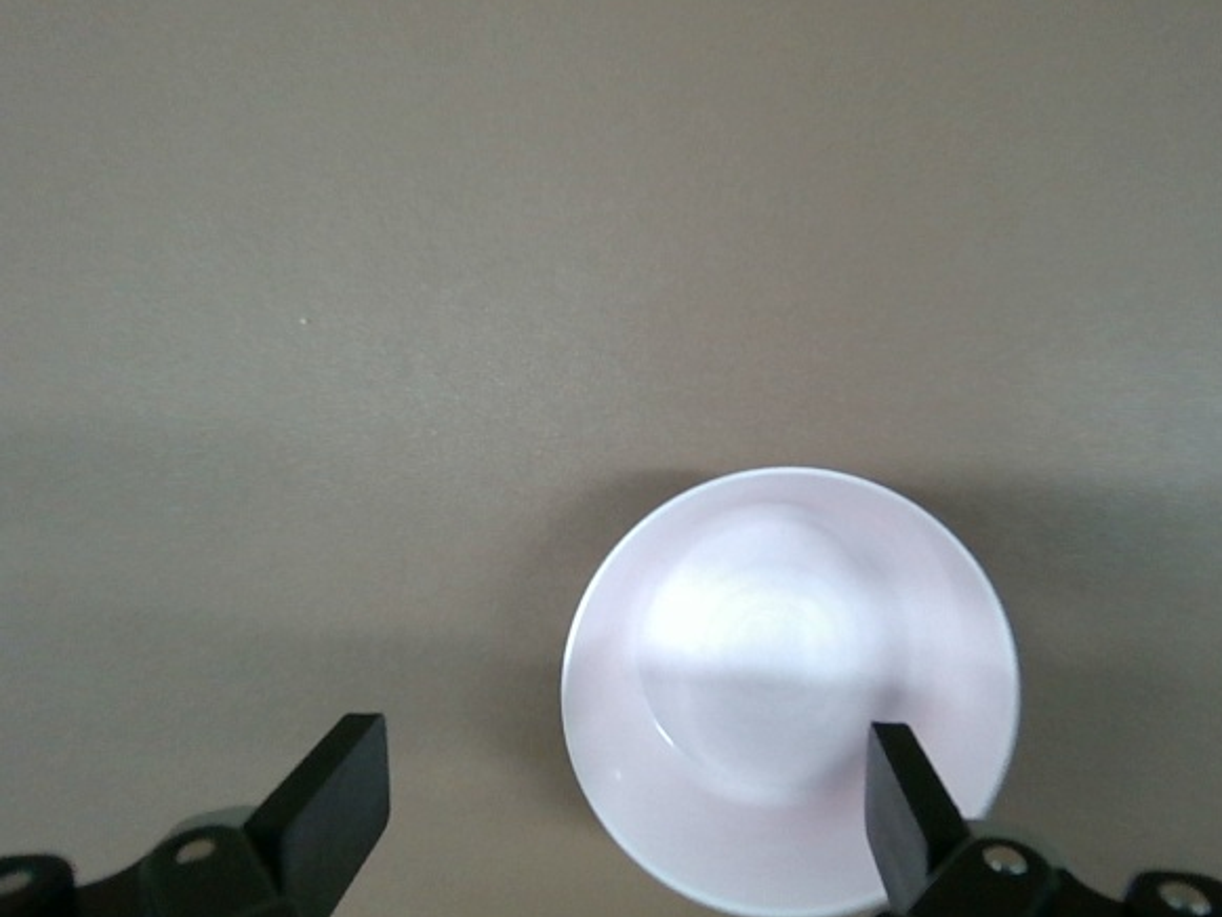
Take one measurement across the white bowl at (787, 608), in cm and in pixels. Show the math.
True size ≈ 12.2 cm
Edges: (615, 836), (958, 542)
Apparent size = √((958 - 615)² + (836 - 542)²) = 452 px
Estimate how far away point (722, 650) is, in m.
0.250
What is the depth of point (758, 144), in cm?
25.5
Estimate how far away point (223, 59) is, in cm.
25.6
